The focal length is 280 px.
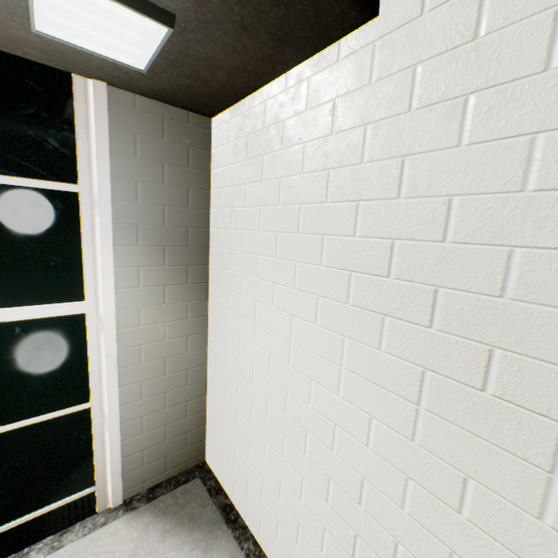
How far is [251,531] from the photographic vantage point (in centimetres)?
228

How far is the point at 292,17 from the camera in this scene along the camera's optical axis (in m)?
1.22

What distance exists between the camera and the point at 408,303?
3.78ft

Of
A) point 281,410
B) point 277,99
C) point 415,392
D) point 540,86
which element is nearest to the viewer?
point 540,86

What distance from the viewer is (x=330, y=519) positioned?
1.58 metres

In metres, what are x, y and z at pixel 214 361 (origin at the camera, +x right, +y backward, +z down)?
(-0.62, -2.66, 0.78)

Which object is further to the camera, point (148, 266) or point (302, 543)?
point (148, 266)

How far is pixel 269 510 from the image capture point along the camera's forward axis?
2.05m

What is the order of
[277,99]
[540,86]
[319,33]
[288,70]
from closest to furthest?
[540,86] < [319,33] < [288,70] < [277,99]

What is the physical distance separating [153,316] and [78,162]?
50.0 inches

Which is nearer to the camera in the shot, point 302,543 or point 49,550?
point 302,543

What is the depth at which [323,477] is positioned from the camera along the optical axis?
1596mm

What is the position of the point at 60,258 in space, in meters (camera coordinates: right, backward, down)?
(-1.62, -2.07, -0.15)

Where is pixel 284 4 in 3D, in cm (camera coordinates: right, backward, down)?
(2, -115, -113)

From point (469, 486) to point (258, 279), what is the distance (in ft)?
4.91

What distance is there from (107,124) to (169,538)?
10.3ft

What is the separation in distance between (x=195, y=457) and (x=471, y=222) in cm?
318

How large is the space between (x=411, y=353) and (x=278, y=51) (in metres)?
1.62

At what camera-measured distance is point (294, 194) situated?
5.43 ft

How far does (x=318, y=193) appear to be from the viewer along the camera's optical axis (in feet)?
4.93

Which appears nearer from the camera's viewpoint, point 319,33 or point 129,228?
point 319,33

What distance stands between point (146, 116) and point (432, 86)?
1.96 meters

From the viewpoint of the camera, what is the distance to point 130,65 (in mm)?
1576
